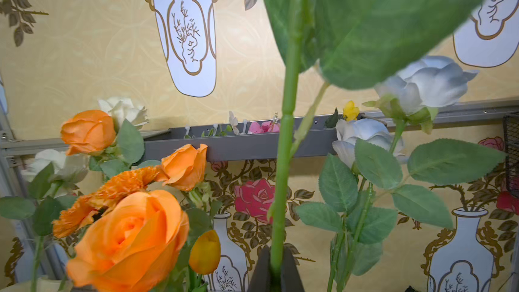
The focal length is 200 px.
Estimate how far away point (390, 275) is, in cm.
47.8
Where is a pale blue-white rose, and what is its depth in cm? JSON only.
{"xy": [366, 129], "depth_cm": 21.4}
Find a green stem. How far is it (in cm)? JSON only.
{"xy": [40, 237], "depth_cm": 34.4}
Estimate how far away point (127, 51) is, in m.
0.45
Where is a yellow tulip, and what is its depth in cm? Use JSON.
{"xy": [204, 256], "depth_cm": 22.3}
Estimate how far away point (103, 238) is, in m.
0.13
